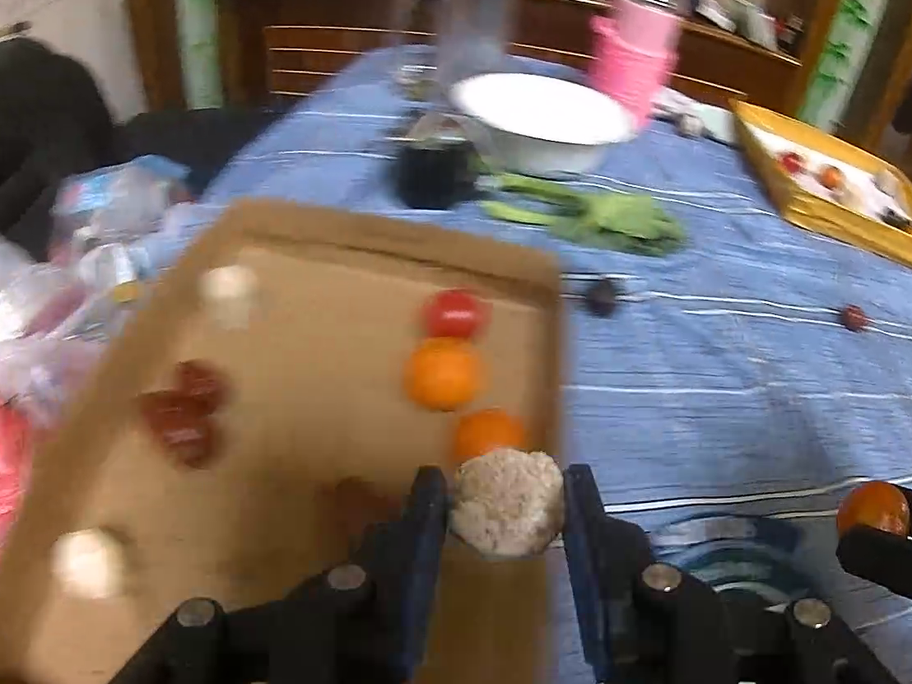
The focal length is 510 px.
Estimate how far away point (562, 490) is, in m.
0.12
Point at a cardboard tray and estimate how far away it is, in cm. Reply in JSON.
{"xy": [321, 409], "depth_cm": 22.3}
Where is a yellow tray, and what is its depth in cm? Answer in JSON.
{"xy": [824, 216], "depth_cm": 41.5}
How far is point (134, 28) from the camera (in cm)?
76.9
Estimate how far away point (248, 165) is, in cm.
34.9
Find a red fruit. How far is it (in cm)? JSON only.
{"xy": [453, 313], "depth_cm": 24.8}
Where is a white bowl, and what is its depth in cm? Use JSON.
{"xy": [572, 119], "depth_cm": 42.4}
